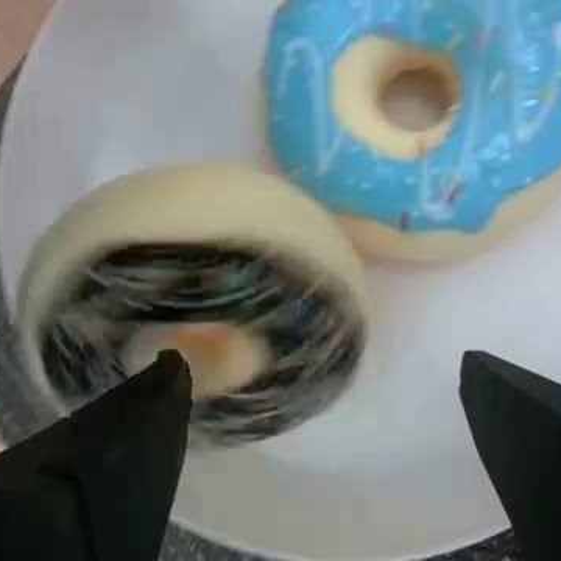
Q1. In standard image coordinates, where y grows downward, which of the chocolate-brown donut at (194, 318) or the blue-iced donut at (426, 116) has the smaller y value?
A1. The blue-iced donut.

Q2. Which way in the image should the chocolate-brown donut at (194, 318) be dragged so it ends up nearer the blue-iced donut at (426, 116), right or left?
A2. Right.

Q3. Of the chocolate-brown donut at (194, 318) and the blue-iced donut at (426, 116), how many sit further left in the photo than the blue-iced donut at (426, 116): none or one?
A3. One.

